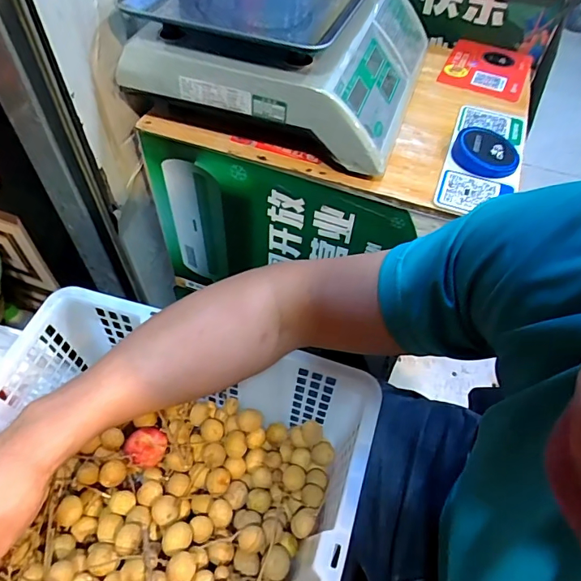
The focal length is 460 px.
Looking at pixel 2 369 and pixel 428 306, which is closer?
pixel 428 306

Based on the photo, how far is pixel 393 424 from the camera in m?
0.599

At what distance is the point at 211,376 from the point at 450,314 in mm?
201

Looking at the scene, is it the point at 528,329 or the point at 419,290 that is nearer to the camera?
the point at 528,329

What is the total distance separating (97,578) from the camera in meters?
0.415

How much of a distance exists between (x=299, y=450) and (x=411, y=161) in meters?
0.362

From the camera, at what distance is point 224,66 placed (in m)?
0.466

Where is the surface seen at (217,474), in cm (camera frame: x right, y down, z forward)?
(-7.9, 19.8, 49.1)

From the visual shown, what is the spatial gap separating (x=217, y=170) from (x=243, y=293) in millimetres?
234

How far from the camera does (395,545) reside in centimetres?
52.7

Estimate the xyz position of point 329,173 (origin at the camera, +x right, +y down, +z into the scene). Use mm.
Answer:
(45, -135, 523)

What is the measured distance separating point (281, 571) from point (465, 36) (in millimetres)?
792

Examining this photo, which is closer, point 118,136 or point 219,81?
point 219,81

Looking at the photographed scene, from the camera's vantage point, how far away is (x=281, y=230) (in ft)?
2.002

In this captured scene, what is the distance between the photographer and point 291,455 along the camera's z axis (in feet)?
1.701

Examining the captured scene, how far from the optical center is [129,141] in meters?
0.600

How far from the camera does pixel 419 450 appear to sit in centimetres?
57.0

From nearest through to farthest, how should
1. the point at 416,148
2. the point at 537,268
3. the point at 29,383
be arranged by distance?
the point at 537,268, the point at 29,383, the point at 416,148

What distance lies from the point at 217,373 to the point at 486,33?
697 millimetres

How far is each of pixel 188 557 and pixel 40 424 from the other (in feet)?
0.626

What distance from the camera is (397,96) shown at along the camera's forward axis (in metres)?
0.558

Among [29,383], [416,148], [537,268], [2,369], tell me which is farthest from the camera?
[416,148]

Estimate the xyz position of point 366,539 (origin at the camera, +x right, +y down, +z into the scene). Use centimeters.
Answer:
(9.4, 30.8, 56.5)
